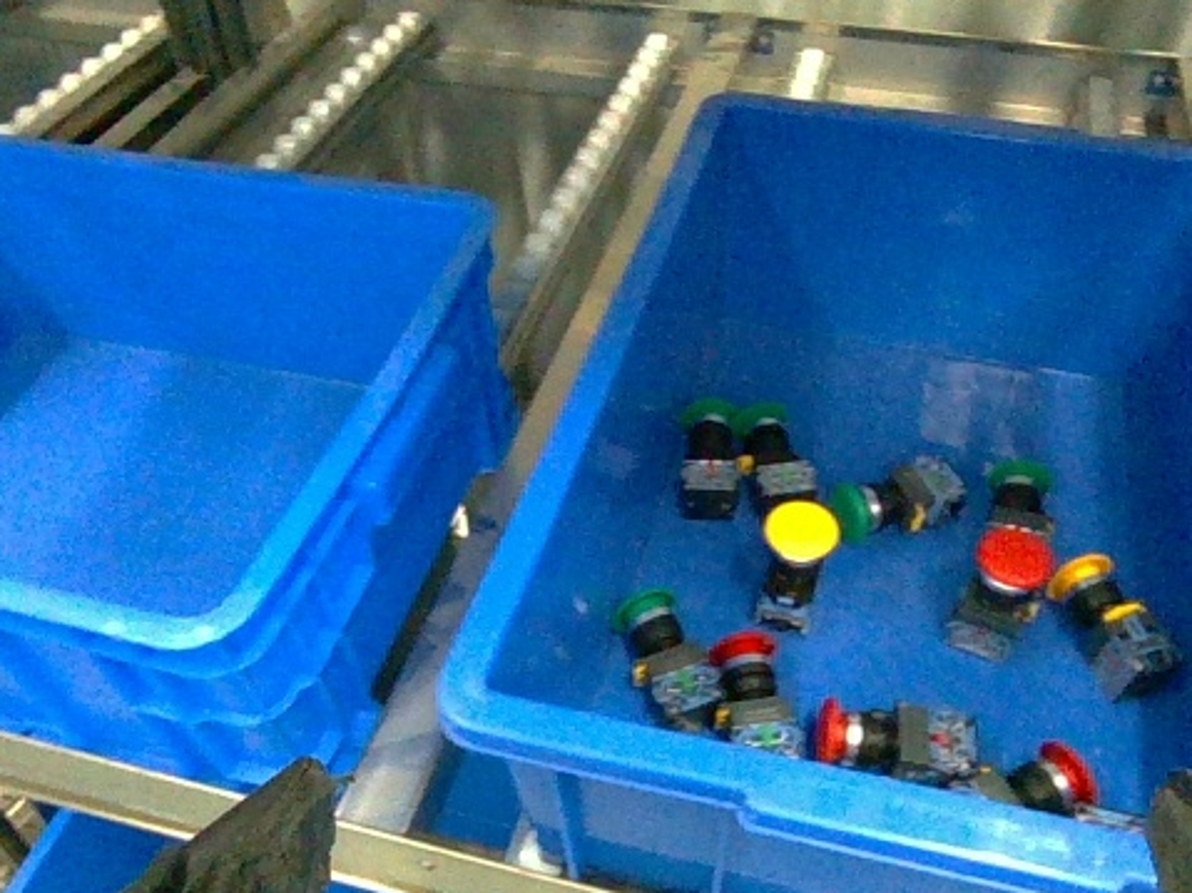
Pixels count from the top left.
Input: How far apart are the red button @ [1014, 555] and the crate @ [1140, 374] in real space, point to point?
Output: 27.7 centimeters
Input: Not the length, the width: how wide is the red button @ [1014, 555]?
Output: 4.0 centimeters
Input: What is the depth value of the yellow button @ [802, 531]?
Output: 52.6 centimeters
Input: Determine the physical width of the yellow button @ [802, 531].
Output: 3.9 centimeters
